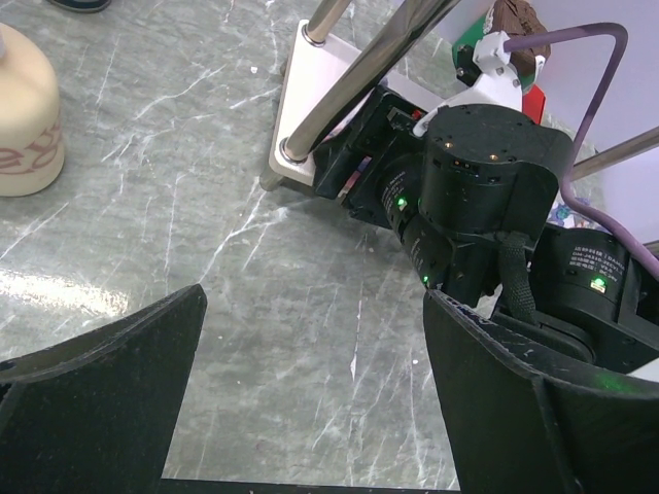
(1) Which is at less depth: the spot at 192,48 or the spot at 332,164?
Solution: The spot at 332,164 is closest.
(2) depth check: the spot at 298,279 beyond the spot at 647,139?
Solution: nope
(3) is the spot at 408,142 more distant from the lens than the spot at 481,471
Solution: yep
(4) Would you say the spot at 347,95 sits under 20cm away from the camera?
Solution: nope
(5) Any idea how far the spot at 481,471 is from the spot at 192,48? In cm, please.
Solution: Looks like 48.4cm.
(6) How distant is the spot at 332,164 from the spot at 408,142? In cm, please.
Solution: Looks like 6.5cm.
